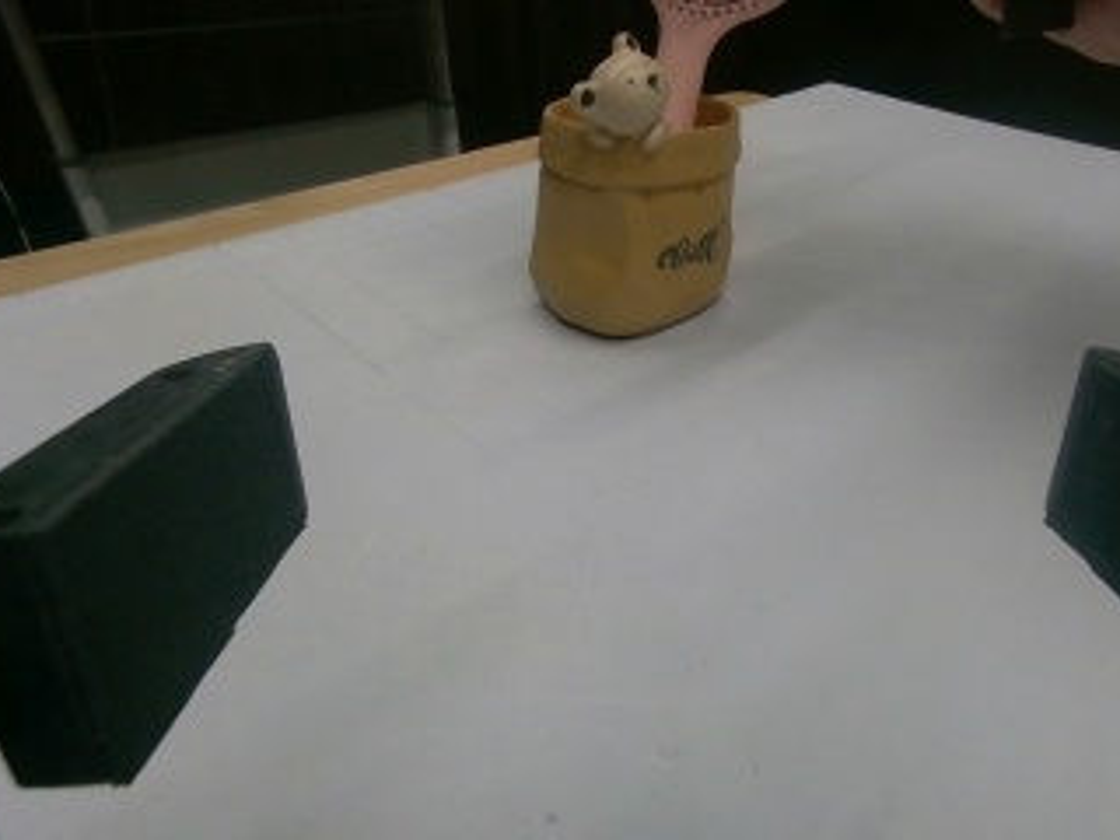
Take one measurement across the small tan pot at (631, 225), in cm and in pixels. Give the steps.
True size ~ 7.2 cm
Opposite edges: (624, 339), (640, 143)
Apparent size = sqrt((640 - 624)**2 + (339 - 143)**2) = 197 px
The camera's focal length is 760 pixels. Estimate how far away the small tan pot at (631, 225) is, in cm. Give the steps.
Distance = focal length * true size / apparent size = 760 * 7.2 / 197 = 27.8 cm
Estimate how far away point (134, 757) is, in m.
0.06
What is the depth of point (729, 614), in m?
0.19
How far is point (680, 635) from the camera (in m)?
0.18
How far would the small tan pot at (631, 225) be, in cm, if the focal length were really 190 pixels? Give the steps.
Distance = focal length * true size / apparent size = 190 * 7.2 / 197 = 6.9 cm
